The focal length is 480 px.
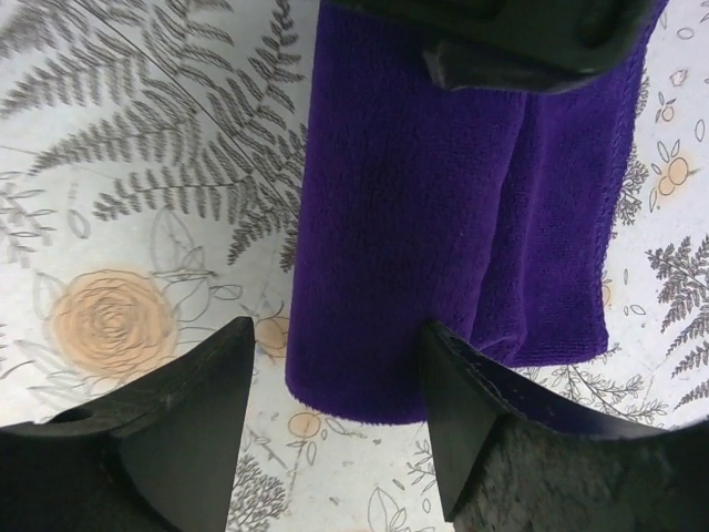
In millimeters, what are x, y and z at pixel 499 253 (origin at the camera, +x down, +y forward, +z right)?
(-4, 160, 47)

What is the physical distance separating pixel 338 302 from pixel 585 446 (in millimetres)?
95

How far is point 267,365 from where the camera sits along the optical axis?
178 mm

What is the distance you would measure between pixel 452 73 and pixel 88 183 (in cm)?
11.9

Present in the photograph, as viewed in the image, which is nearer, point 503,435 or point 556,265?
point 503,435

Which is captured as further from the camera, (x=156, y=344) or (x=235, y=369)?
(x=156, y=344)

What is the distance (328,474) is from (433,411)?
9.1 centimetres

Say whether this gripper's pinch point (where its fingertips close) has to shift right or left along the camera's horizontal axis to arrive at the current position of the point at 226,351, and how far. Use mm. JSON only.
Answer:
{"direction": "left", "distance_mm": 24}

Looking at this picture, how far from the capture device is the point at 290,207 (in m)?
0.168

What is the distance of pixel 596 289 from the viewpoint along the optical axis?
0.606 ft

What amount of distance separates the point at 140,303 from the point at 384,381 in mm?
88

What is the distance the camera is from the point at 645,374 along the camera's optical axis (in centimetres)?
22.4

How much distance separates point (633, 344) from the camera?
0.218 meters

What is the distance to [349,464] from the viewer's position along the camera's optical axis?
19.7 centimetres

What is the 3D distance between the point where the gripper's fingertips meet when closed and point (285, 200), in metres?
0.049

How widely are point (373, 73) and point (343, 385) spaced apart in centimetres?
8.8

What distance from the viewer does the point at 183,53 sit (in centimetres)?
14.9

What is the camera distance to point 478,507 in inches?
3.38

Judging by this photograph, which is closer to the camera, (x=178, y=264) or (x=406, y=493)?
(x=178, y=264)

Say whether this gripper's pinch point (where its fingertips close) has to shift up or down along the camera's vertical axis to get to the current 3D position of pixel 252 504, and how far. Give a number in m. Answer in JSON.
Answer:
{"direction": "down", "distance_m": 0.077}

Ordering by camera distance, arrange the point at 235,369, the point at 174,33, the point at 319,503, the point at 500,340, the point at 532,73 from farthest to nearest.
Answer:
the point at 319,503 > the point at 500,340 > the point at 174,33 > the point at 235,369 > the point at 532,73

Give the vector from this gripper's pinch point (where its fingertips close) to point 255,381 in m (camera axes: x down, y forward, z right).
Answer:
(0.024, 0.029, -0.031)

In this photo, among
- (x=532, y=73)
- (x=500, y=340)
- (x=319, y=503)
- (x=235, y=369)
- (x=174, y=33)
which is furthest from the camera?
(x=319, y=503)

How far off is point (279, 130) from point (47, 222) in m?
0.081

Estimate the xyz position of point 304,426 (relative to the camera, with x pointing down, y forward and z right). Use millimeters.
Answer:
(63, 188, -20)

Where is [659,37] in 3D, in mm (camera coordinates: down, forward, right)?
(-88, 188, 117)

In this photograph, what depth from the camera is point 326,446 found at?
0.192m
